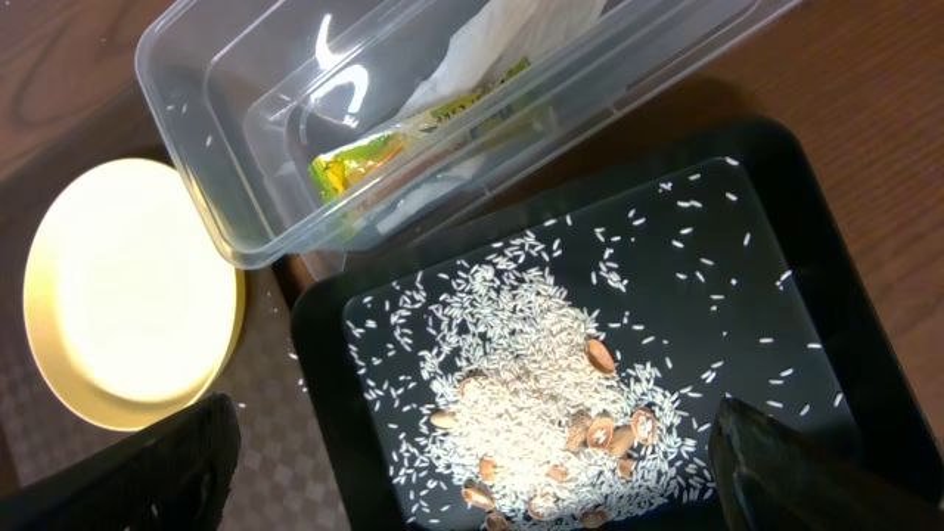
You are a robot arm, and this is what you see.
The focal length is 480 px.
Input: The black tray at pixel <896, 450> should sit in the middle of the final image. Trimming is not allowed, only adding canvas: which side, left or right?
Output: right
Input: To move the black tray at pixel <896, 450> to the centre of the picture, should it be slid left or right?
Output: left
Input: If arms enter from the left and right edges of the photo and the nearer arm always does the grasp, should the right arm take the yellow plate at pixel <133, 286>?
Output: no
